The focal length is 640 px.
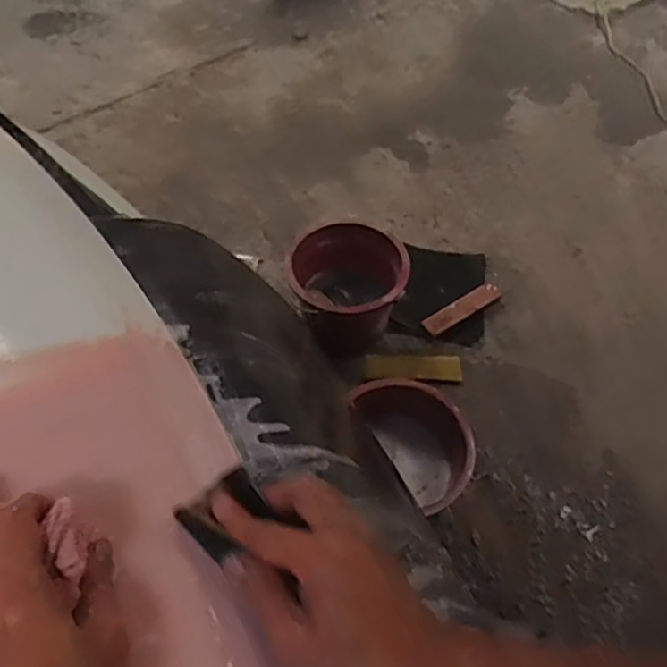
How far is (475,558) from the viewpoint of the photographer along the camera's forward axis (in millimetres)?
1310

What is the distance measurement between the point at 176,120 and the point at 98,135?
0.885 ft

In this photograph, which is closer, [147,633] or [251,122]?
[147,633]

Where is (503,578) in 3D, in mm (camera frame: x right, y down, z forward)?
(342, 492, 1288)

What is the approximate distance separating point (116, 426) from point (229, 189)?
1725mm

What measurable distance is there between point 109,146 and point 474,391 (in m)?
1.50

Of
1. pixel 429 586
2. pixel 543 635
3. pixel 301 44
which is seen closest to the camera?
pixel 429 586

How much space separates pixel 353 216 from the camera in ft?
6.24

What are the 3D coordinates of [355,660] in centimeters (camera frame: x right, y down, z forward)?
(1.1, 16.2, 31.8)

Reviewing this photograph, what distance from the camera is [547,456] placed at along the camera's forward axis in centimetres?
144.5

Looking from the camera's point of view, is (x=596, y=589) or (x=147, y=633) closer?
(x=147, y=633)

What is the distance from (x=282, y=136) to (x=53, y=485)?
198.3 cm

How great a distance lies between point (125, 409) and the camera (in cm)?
42.1

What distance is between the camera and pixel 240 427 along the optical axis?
1.550 feet

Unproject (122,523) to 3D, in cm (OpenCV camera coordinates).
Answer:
(-12.2, 11.0, 37.2)

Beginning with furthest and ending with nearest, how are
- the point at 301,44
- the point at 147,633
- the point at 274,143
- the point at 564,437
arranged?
the point at 301,44, the point at 274,143, the point at 564,437, the point at 147,633

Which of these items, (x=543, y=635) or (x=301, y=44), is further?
(x=301, y=44)

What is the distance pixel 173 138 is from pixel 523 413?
59.29 inches

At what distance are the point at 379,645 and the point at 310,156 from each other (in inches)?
78.54

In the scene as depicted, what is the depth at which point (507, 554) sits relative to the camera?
1.32 metres

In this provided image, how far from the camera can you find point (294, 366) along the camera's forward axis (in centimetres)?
71.4

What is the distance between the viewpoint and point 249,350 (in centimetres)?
60.7

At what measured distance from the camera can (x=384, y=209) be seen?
1.94m
